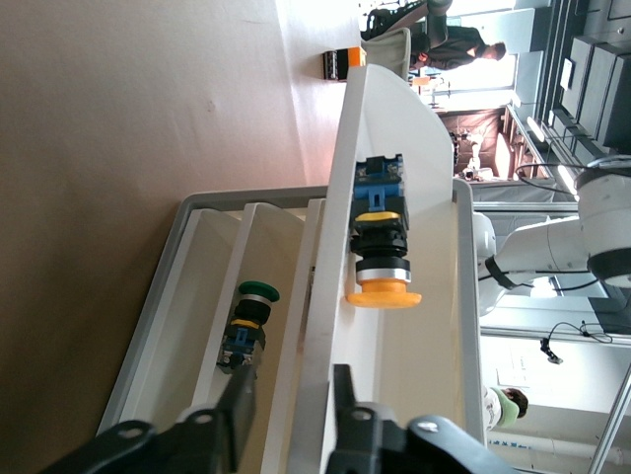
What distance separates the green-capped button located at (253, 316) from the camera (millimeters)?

325 mm

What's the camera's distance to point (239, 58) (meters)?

0.512 m

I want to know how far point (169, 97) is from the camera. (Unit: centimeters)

37.8 cm

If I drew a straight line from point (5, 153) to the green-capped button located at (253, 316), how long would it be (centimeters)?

20.4 cm

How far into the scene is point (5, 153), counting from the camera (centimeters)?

23.5 cm

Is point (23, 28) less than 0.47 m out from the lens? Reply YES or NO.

YES

